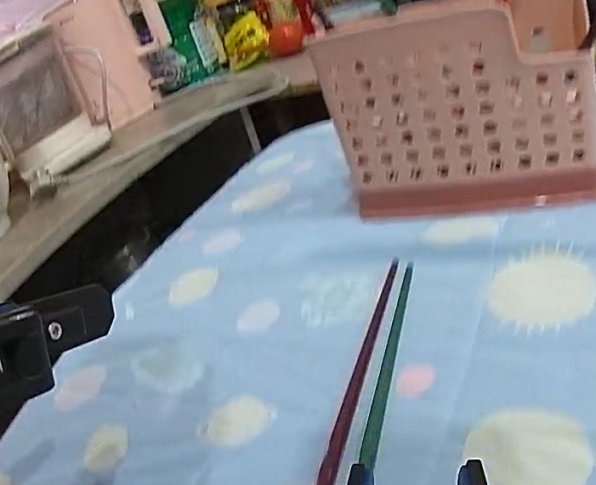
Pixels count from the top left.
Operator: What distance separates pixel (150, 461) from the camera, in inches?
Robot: 10.3 inches
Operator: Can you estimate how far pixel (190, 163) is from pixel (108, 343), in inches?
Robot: 18.2 inches
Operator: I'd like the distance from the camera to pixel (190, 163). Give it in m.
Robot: 0.807 meters
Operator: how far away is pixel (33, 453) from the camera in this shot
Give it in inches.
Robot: 12.2 inches
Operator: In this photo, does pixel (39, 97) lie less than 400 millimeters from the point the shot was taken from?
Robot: No
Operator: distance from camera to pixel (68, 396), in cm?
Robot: 34.8 centimeters
